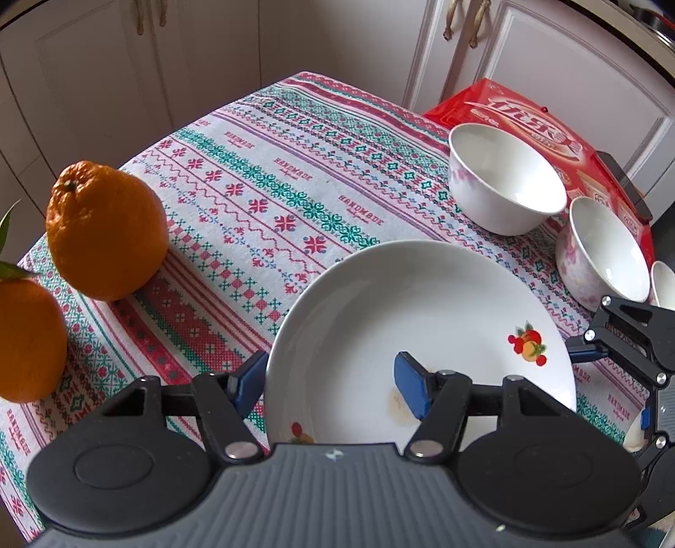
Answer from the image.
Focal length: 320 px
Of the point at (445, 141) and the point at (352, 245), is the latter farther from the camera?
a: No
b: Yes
a
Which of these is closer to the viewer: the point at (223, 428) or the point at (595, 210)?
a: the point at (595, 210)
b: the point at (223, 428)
b
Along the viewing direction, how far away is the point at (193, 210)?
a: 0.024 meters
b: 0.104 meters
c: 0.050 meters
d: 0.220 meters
d
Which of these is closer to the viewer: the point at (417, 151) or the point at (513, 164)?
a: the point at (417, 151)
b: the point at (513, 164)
b
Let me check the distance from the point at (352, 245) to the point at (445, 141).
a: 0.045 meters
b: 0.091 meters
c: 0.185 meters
c
